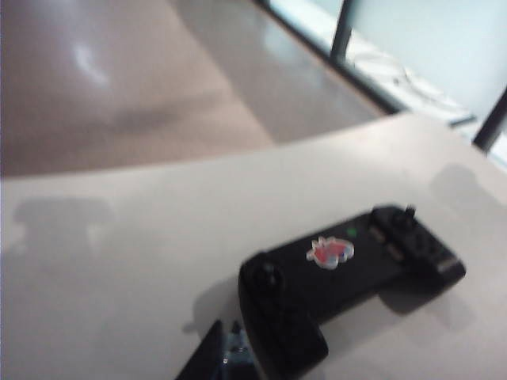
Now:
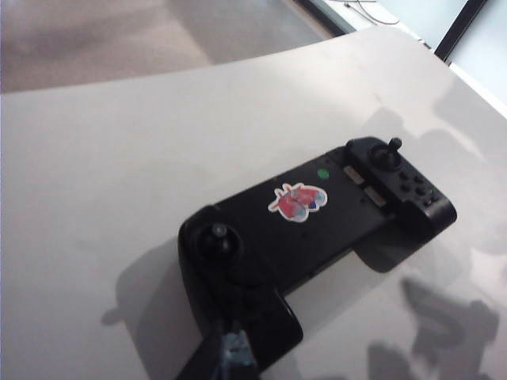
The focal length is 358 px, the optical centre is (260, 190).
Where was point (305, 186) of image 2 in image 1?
[336, 240]
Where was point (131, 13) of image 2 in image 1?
[202, 96]
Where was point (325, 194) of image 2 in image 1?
[353, 248]
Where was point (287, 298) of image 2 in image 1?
[320, 326]
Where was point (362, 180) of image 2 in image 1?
[384, 239]
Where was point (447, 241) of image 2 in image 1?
[460, 293]
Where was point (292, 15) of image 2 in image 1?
[343, 93]
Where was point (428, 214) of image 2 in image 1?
[438, 269]
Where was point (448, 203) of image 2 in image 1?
[458, 261]
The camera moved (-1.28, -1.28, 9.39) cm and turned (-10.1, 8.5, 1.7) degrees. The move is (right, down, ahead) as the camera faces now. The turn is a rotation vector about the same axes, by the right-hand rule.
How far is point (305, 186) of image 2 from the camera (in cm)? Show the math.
Match in image 1: (336, 240)
Lens distortion: small
Corrected for the turn = (336, 240) rotated by (10.1, -8.5, -1.7) degrees = (282, 175)
Disparity in x = 282 - 305 = -23 px
Pixels from centre = 282 - 260 = 22 px
Depth = (focal length × move right - pixels from centre × move ahead) / disparity = (358 × (-1.28) - 22 × 9.39) / (-23) = (-458.24 - 206.58) / (-23) = -664.82 / (-23) = 28.9 cm
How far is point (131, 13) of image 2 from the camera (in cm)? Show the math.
Match in image 1: (202, 96)
Lens distortion: small
Corrected for the turn = (202, 96) rotated by (10.1, -8.5, -1.7) degrees = (136, 22)
Disparity in y = 22 - 13 = 9 px, too small to triangulate
Depth ≈ 159.9 cm
